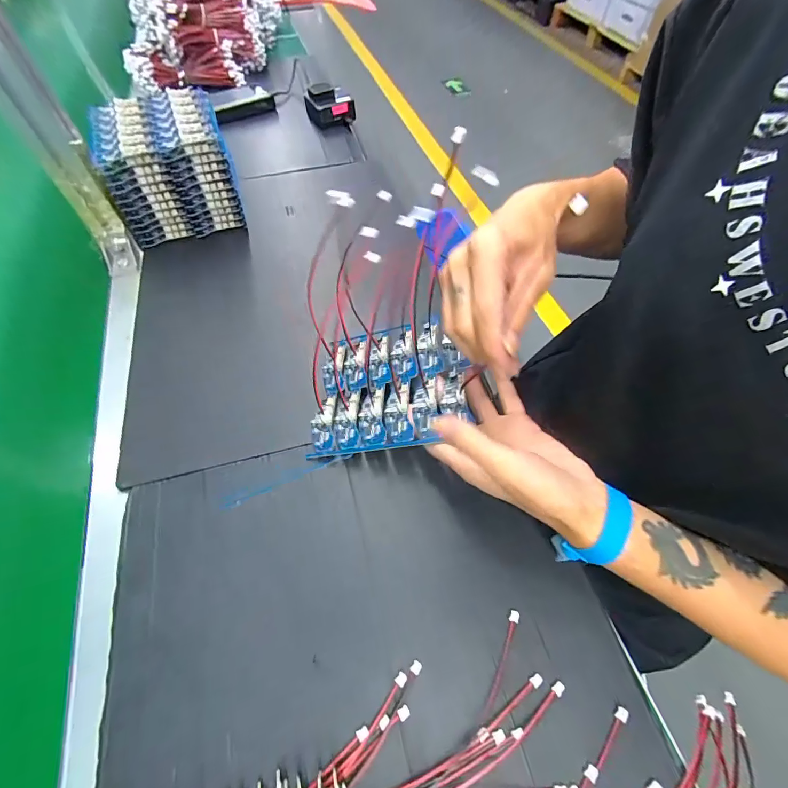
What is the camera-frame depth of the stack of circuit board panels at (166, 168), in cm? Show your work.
Opposite edges: (154, 94), (185, 238)
True size parallel to the image plane ~ 19.7 cm
Size in the image = sqrt((185 - 154)**2 + (238 - 94)**2) = 147 px
Focal length ~ 390 px
Distance from the camera = focal length * true size / size in the image = 390 * 19.7 / 147 = 52.3 cm
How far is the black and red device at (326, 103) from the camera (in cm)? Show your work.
Opposite edges: (305, 106), (355, 106)
True size parallel to the image plane ~ 9.2 cm
Size in the image = 355 - 305 = 50 px
Distance from the camera = focal length * true size / size in the image = 390 * 9.2 / 50 = 71.8 cm
